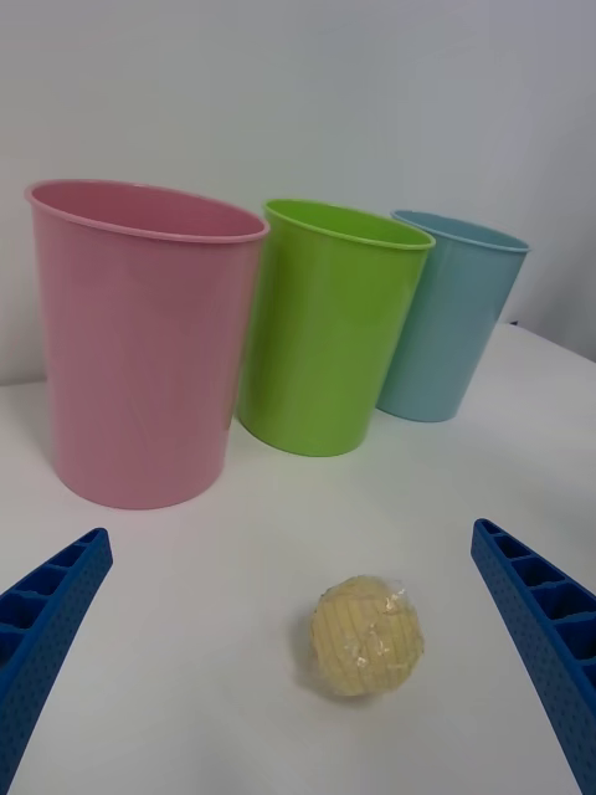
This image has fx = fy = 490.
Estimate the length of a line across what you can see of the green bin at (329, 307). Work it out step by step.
Actual size ≈ 26.7 cm
Opposite edges: (304, 453), (352, 209)
Apparent size = √((352 − 304)² + (453 − 209)²) = 249 px
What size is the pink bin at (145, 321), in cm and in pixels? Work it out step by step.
Actual size ≈ 26.5 cm
Opposite edges: (98, 503), (151, 186)
Apparent size = √((151 − 98)² + (503 − 186)²) = 321 px
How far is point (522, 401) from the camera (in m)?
0.721
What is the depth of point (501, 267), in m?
0.512
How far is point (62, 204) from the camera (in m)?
0.361
